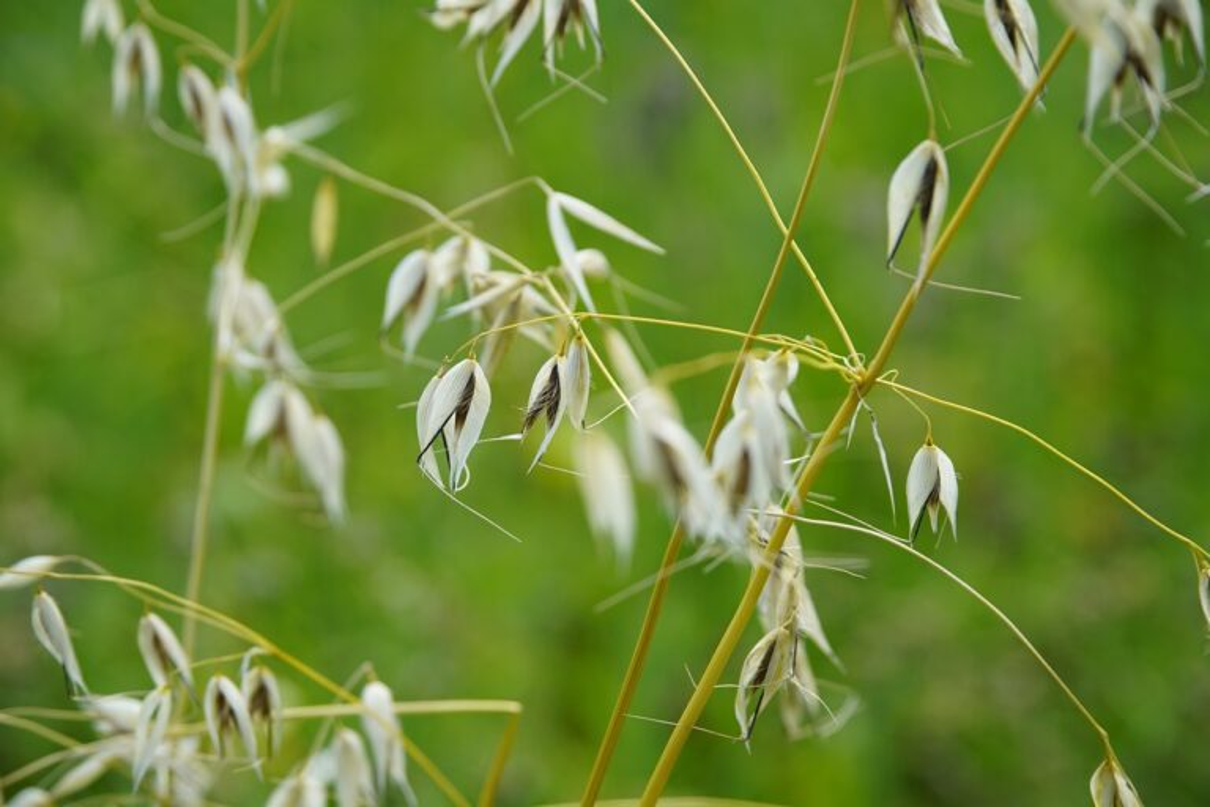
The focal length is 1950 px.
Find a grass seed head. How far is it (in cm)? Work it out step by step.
Location: (917, 197)
Edges: (917, 271), (930, 139)
Size in pixels = sqrt((930 - 917)**2 + (271 - 139)**2) = 133 px
True size ~ 2.2 cm
Depth = focal length * true size / size in pixels = 1950 * 2.2 / 133 = 32.3 cm
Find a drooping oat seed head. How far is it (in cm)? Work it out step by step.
Location: (682, 472)
Edges: (642, 394), (725, 541)
Size in pixels = sqrt((725 - 642)**2 + (541 - 394)**2) = 169 px
True size ~ 2.3 cm
Depth = focal length * true size / size in pixels = 1950 * 2.3 / 169 = 26.5 cm
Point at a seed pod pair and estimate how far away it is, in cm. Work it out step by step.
Location: (560, 393)
Edges: (530, 468), (583, 336)
Size in pixels = sqrt((583 - 530)**2 + (468 - 336)**2) = 142 px
True size ~ 2.3 cm
Depth = focal length * true size / size in pixels = 1950 * 2.3 / 142 = 31.6 cm
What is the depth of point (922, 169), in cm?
32.4
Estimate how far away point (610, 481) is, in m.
0.280
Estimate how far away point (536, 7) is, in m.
0.342
